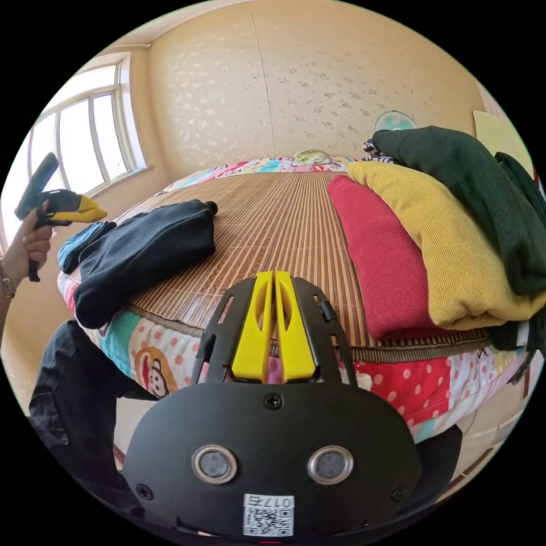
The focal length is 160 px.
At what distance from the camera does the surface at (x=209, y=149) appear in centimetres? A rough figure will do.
about 145 centimetres
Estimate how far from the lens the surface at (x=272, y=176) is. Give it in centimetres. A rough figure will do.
about 73 centimetres
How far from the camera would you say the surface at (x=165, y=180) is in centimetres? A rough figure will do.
about 163 centimetres
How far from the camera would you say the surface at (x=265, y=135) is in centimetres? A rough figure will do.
about 127 centimetres
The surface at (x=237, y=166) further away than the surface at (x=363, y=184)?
yes
